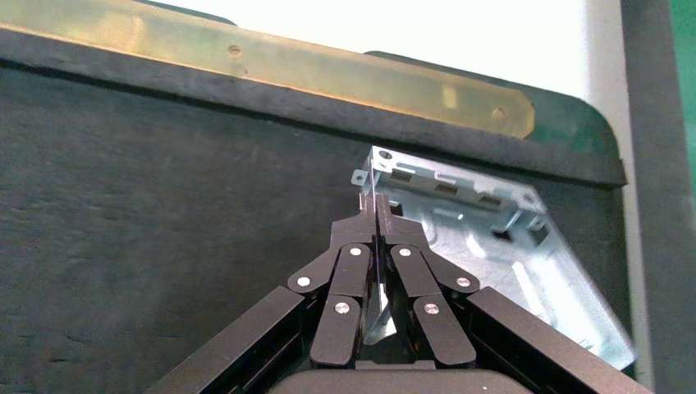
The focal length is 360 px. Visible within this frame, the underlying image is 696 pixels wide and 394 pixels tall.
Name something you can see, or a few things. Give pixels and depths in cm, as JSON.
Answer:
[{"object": "black container", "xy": [164, 205], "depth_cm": 19.9}]

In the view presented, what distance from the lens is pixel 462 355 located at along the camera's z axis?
0.254ft

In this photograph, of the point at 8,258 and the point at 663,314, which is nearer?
the point at 8,258

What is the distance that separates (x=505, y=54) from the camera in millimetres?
329

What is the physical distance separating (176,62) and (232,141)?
65 millimetres

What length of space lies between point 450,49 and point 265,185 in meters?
0.222

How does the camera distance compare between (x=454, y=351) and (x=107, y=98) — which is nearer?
(x=454, y=351)

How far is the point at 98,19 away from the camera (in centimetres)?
22.7

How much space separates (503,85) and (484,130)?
0.160 feet

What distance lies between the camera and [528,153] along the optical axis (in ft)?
0.802

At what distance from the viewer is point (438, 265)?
0.358ft

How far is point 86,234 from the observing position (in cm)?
18.9

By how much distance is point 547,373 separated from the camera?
0.078 m

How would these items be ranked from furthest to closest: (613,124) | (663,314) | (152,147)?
(613,124) → (663,314) → (152,147)

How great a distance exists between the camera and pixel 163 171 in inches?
8.02

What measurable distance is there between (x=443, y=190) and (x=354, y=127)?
72 millimetres

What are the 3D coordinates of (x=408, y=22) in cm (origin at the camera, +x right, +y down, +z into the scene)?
(5.3, -16.3, 32.5)

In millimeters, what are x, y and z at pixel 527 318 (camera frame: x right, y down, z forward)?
(43, 29, 87)
